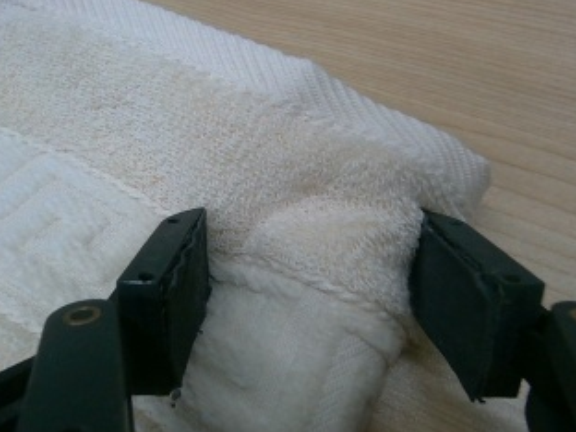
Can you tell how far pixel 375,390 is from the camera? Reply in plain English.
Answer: Roughly 0.084 metres.
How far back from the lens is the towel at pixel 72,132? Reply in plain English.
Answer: 0.109 metres or so.
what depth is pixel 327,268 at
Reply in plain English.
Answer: Close to 0.084 metres.
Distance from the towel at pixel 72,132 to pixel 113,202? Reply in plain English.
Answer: Around 0.027 metres, point to point.
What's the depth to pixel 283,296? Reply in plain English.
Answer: About 0.086 metres.
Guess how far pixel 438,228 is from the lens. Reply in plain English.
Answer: The camera is 0.084 metres from pixel 438,228.
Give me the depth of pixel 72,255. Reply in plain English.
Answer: I'd estimate 0.094 metres.
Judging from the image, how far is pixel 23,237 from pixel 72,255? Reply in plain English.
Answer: roughly 0.015 metres
